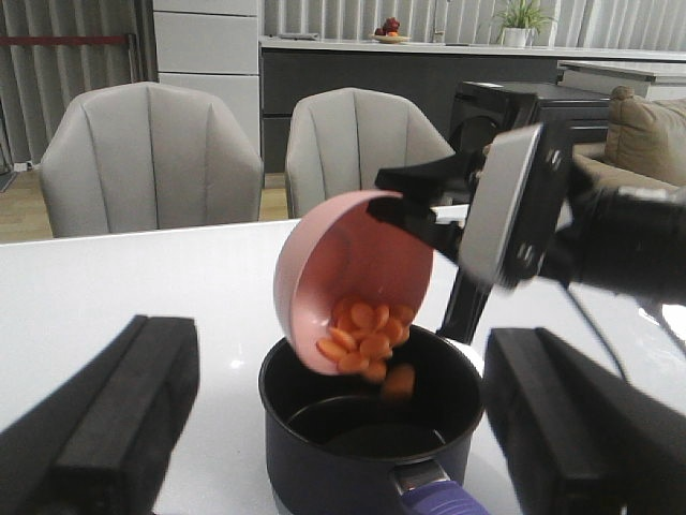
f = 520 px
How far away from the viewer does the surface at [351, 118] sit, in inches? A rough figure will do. About 55 inches
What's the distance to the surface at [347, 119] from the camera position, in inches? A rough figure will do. About 55 inches
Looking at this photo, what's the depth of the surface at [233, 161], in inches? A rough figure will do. About 49 inches
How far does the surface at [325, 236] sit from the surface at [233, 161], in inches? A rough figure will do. About 37 inches
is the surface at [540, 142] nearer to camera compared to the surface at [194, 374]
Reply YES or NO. NO
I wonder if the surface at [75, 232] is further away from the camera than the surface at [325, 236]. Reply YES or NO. YES
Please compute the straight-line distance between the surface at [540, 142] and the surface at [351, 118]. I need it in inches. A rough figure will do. About 47 inches
